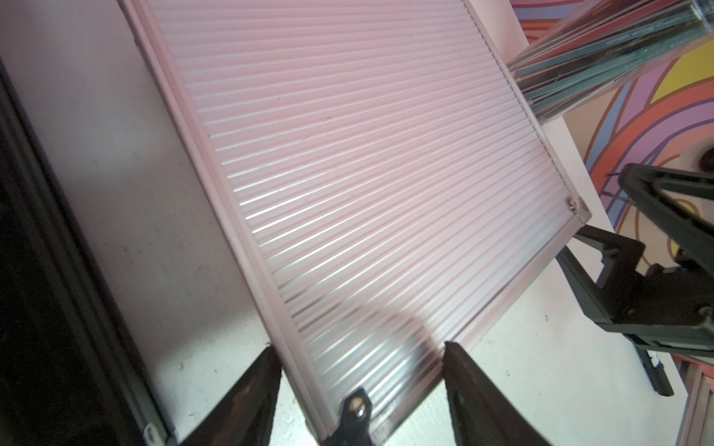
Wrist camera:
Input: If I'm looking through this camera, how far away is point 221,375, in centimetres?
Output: ~13.3 centimetres
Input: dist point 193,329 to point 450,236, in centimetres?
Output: ~13.8 centimetres
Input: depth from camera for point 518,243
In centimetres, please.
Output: ~12.8 centimetres
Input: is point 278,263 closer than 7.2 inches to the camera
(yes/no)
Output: Yes
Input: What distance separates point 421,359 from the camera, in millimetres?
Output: ~91 millimetres
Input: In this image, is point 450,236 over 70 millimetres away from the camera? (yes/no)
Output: Yes
